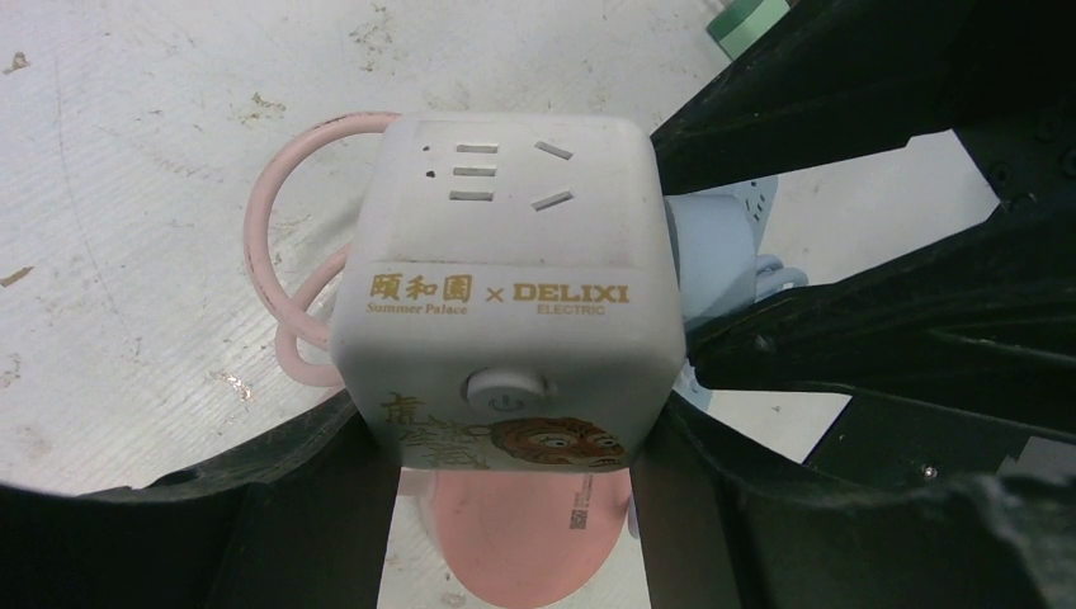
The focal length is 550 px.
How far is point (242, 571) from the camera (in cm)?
6.6
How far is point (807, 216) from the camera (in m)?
0.36
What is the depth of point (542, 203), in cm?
9.4
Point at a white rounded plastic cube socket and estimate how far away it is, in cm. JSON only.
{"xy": [509, 294], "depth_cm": 8.4}
